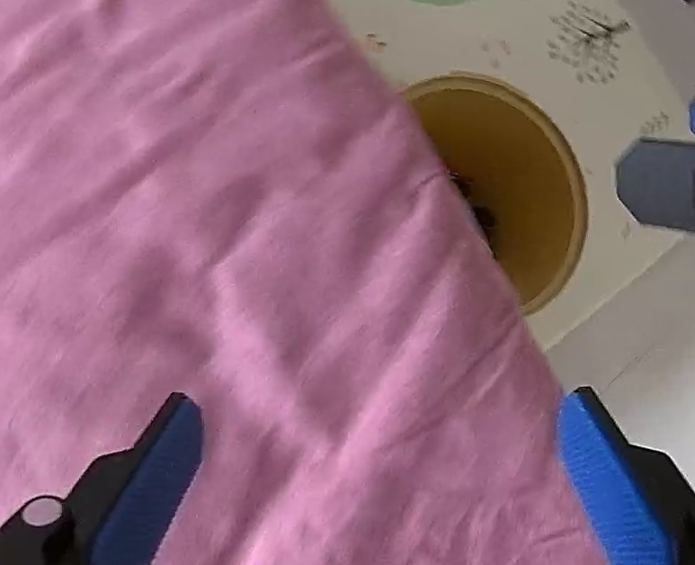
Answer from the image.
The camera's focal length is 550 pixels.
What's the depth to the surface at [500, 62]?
~0.893 m.

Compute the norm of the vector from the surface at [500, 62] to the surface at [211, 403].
~0.846 m.

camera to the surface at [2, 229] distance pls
~0.241 m.

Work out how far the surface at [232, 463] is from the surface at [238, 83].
~0.194 m.

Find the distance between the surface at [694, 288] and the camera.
~0.955 m.

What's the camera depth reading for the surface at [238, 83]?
~0.278 m.

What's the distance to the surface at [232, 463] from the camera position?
~0.251 m.

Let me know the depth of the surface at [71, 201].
~0.250 m.

